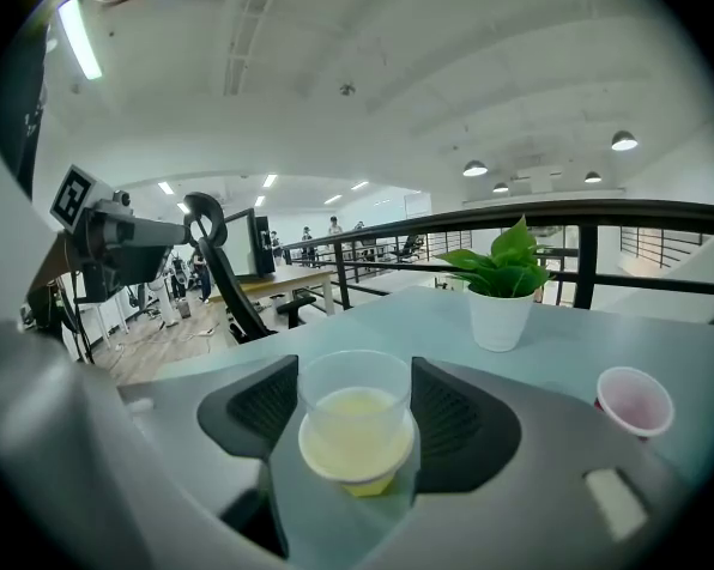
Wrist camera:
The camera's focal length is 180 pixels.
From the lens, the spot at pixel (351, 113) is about 2.7 m away.
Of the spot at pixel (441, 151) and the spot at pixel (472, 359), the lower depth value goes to the spot at pixel (472, 359).
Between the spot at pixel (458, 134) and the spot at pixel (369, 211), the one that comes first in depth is the spot at pixel (458, 134).
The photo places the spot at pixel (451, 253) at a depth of 0.3 m.
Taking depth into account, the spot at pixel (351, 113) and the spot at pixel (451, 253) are 4.1 m apart.
